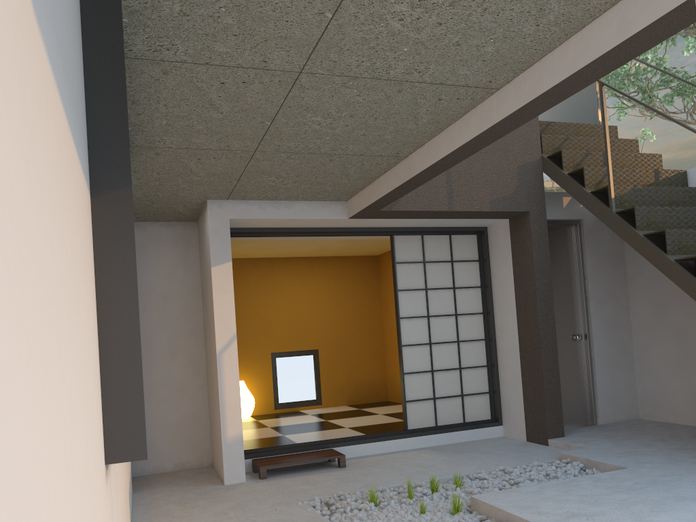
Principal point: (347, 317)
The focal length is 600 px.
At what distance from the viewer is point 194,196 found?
4504 millimetres

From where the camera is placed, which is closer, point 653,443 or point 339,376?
point 653,443

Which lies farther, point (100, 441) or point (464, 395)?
point (464, 395)

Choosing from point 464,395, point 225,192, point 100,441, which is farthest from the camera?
point 464,395

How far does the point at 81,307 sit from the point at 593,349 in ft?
17.9

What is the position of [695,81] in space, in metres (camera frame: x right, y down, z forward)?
(4.28, -2.90, 7.39)

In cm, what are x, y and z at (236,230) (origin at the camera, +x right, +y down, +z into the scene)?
(-94, -73, 505)

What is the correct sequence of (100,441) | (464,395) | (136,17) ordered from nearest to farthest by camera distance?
(100,441), (136,17), (464,395)

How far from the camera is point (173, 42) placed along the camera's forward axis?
2233 mm

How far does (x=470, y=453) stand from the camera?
5109 mm

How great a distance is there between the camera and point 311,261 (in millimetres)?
8183

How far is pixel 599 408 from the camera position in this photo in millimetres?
5739

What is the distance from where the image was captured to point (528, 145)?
5265mm

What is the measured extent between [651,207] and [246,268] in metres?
4.97

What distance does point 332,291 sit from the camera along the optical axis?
8.26 metres

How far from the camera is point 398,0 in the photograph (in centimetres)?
206

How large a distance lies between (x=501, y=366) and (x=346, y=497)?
8.07ft

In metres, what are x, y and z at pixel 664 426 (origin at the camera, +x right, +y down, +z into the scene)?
(2.84, 0.98, 5.39)

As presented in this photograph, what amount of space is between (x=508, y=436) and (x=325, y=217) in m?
2.71

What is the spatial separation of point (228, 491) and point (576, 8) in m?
3.64

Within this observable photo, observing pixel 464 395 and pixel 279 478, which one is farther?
pixel 464 395

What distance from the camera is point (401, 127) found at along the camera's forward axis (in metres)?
3.31

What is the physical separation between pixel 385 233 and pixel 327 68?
3094mm
